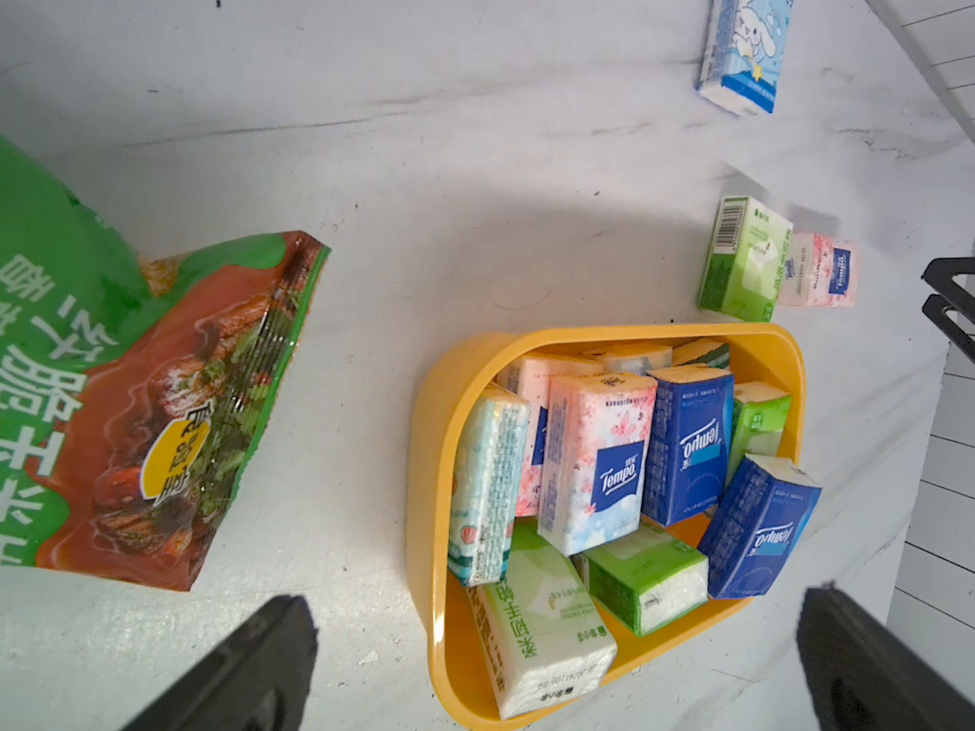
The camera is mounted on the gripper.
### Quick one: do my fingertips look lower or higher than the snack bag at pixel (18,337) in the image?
The fingertips are lower in the image.

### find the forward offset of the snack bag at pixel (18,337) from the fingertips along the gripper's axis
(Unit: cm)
About 4.3 cm along the axis.

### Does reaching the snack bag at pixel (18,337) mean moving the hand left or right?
Left for the snack bag at pixel (18,337).

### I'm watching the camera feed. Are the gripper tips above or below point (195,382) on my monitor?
In the shot, the gripper tips are below point (195,382).

